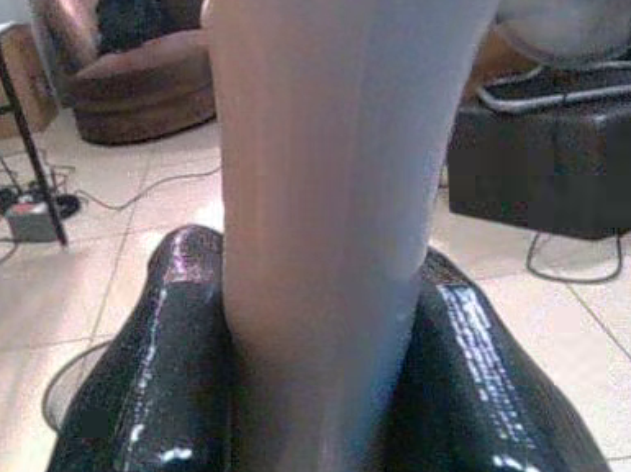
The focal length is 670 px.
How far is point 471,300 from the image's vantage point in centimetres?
7.8

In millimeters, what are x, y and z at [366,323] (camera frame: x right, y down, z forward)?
(5, 8, 64)

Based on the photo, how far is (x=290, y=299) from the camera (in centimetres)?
6.2

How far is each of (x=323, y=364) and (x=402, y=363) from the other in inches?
0.43

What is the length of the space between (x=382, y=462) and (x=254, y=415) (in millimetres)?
18

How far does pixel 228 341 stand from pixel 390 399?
0.061 ft

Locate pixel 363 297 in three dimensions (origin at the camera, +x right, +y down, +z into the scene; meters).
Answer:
(0.004, 0.006, 0.062)

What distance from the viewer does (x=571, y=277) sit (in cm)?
141.8

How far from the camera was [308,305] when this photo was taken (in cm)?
6.2

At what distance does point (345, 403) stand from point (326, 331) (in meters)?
0.010

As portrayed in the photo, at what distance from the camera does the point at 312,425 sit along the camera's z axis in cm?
7.1

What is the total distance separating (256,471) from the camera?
78 mm

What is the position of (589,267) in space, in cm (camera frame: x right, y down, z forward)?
(56.0, 6.4, 144.7)

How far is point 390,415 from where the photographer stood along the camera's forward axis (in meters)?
0.076

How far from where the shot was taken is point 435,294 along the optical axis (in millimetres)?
78

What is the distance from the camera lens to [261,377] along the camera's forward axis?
0.228ft
